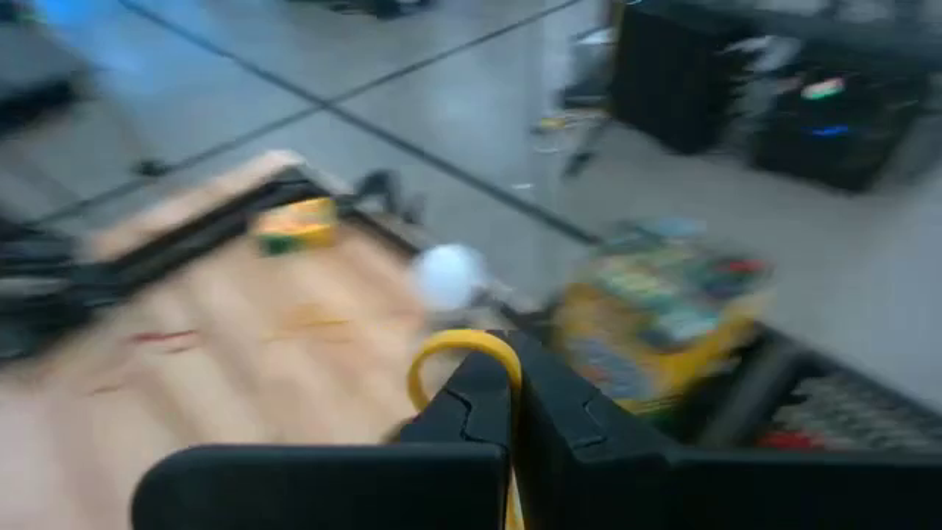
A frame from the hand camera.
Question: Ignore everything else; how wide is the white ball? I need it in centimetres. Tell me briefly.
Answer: Around 6.2 cm across.

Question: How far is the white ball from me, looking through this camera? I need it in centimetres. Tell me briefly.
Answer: Roughly 40.5 cm from the viewpoint.

